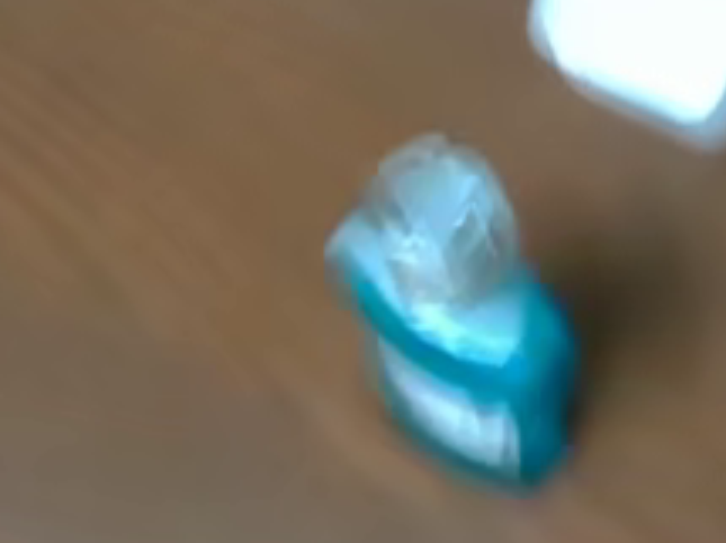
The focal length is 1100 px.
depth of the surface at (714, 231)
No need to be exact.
17 inches.

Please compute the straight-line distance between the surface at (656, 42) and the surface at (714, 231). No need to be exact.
3 inches.

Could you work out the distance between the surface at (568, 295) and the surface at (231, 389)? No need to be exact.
5 inches.

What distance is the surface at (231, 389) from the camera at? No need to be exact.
17 inches.

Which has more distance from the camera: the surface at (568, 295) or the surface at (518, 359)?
The surface at (568, 295).

